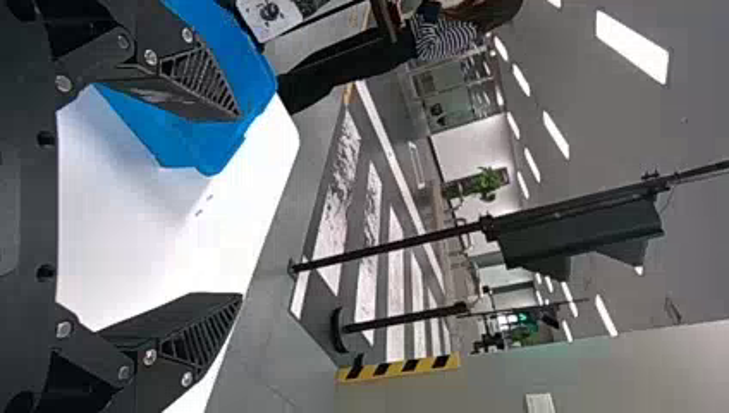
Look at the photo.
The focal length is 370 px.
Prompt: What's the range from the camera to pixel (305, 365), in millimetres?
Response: 2102

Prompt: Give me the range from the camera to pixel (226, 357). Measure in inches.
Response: 62.0

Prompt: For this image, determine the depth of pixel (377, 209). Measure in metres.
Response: 4.369

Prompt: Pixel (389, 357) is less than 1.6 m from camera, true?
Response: No

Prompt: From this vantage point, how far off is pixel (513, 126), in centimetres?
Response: 658.6

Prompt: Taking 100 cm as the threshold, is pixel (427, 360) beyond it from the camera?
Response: Yes

